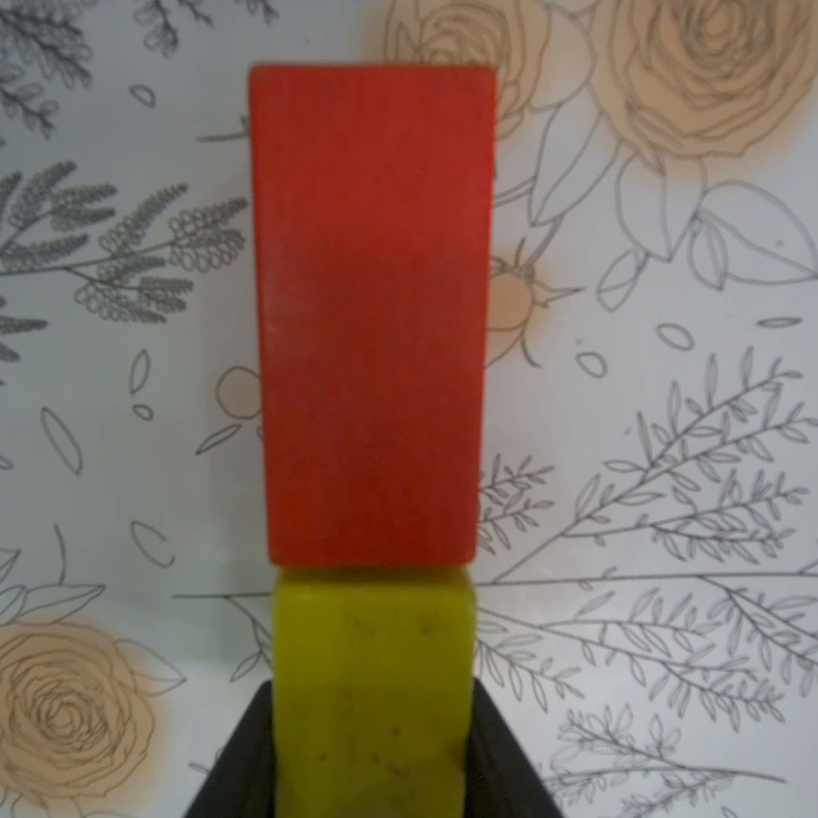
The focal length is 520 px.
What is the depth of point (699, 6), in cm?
8.4
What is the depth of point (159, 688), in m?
0.109
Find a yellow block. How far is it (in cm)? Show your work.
Location: (372, 632)
Endpoints: (274, 720), (469, 720)
Size in the image = 469 − 274 = 195 px
Actual size ≈ 2.8 cm
Depth = focal length × actual size ÷ size in the image = 520 × 2.8 ÷ 195 = 7.5 cm
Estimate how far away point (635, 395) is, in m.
0.097
